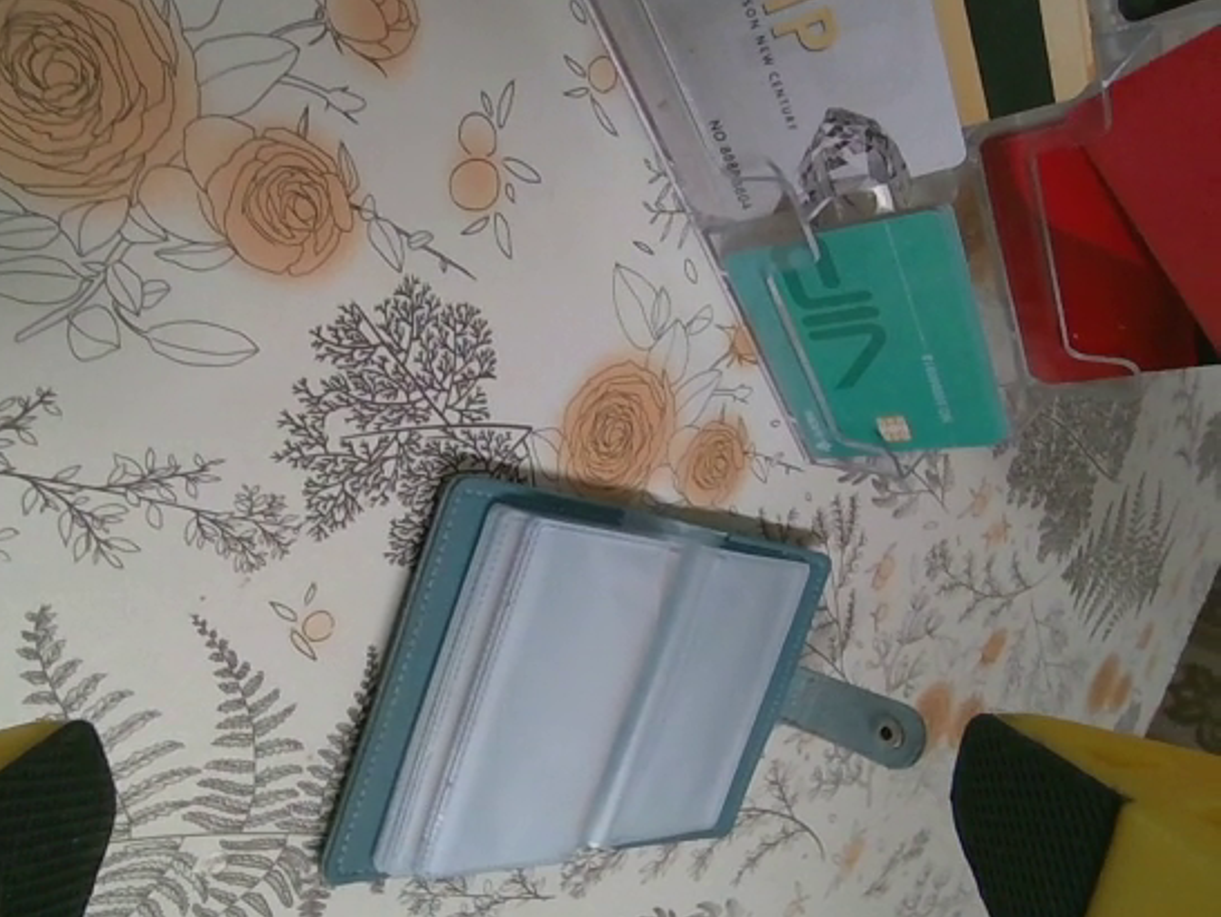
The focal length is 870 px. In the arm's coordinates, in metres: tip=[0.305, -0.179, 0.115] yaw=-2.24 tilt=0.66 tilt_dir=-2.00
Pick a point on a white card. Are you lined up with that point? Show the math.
White card: at (774, 36)
Where the gripper would land if lowered straight down: (214, 497)
Error right in the picture ≈ 0.115 m
Error up in the picture ≈ 0.087 m
Picture right, in the arm's axes = (cos(yaw), sin(yaw)) = (cos(-2.24), sin(-2.24)) = (-0.620, -0.784)
Picture up, in the arm's axes = (-sin(yaw), cos(yaw)) = (0.784, -0.620)
Move = error right × picture right + error up × picture up = 0.115 × (-0.620, -0.784) + 0.087 × (0.784, -0.620) = (-0.003, -0.144) m
New position = tip + move = (0.305, -0.179) + (-0.003, -0.144) = (0.302, -0.323) m
Distance to move = √((-0.003)² + (-0.144)²) = 0.144 m
Lined up (within 0.02 m)? 0.144 ≥ 0.02, so no
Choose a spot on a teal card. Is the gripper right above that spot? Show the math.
Teal card: at (864, 350)
Where the gripper would land if lowered straight down: (214, 497)
Error right in the picture ≈ 0.170 m
Error up in the picture ≈ 0.012 m
Picture right, in the arm's axes = (cos(yaw), sin(yaw)) = (cos(-2.24), sin(-2.24)) = (-0.620, -0.784)
Picture up, in the arm's axes = (-sin(yaw), cos(yaw)) = (0.784, -0.620)
Move = error right × picture right + error up × picture up = 0.170 × (-0.620, -0.784) + 0.012 × (0.784, -0.620) = (-0.096, -0.141) m
New position = tip + move = (0.305, -0.179) + (-0.096, -0.141) = (0.209, -0.320) m
Distance to move = √((-0.096)² + (-0.141)²) = 0.171 m
Lined up (within 0.02 m)? 0.171 ≥ 0.02, so no
